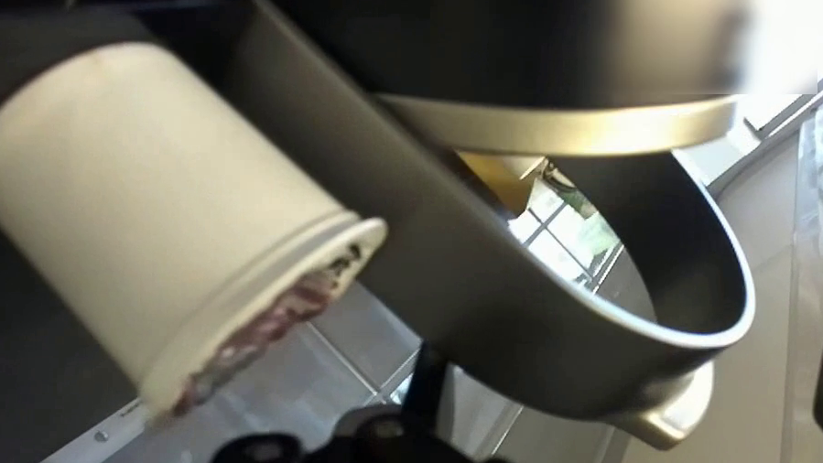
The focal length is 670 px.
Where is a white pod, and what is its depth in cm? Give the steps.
Location: (192, 244)
Edges: (59, 294), (254, 129)
Apparent size = sqrt((254 - 59)**2 + (294 - 129)**2) = 255 px
Actual size ~ 3.7 cm
Distance from the camera = focal length * actual size / apparent size = 670 * 3.7 / 255 = 9.7 cm
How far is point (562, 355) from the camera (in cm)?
12.6
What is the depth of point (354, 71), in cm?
12.3
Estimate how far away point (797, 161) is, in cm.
106.9
